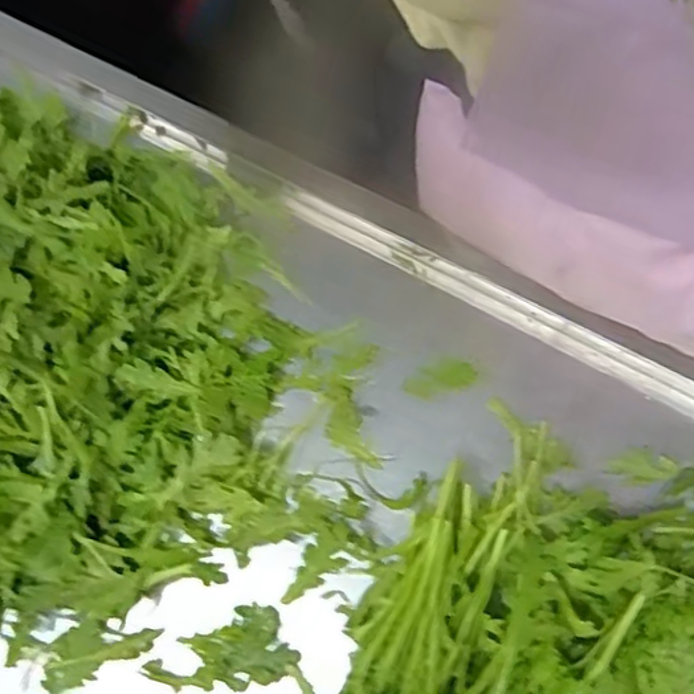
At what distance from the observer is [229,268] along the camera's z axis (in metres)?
0.496

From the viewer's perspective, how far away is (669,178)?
0.224 meters

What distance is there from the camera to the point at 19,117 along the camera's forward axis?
54.5cm

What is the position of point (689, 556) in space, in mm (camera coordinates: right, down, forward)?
(177, 109, 368)

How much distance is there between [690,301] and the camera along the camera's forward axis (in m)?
0.325

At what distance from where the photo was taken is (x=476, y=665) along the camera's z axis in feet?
1.149

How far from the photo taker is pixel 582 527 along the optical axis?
0.368 meters

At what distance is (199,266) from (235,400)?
9.3 centimetres

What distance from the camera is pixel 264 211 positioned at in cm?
51.0

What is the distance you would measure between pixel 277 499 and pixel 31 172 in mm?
239

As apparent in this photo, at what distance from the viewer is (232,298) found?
0.477 m

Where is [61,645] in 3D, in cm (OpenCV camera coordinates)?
(-15.1, 16.5, 43.5)

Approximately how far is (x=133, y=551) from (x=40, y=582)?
56 mm

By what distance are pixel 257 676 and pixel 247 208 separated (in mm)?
277

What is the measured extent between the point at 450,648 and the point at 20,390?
0.841ft

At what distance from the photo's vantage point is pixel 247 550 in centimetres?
43.6

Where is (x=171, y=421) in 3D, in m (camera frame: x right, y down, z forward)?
(-0.093, 0.045, 0.447)
